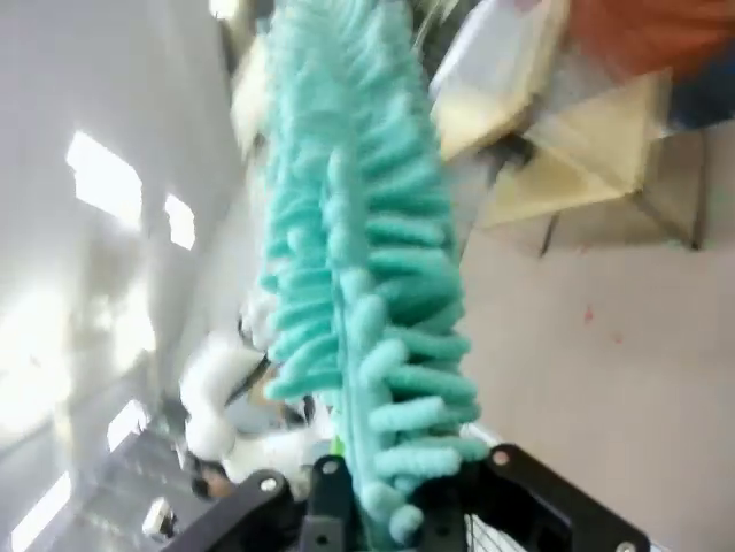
**Question:** Depth to the fluffy turquoise duster at 356,288, please.
**Answer:** About 4.2 in

**Question:** Depth to the point at 191,28, please.
**Answer:** About 92.2 in

**Question:** Depth to the point at 542,359, please.
**Answer:** About 27.8 in

**Question:** Depth to the point at 230,122, please.
**Answer:** About 164.5 in

**Question:** Depth to the point at 28,122, please.
**Answer:** About 49.7 in

**Question:** Depth to the point at 412,391, please.
**Answer:** About 4.0 in

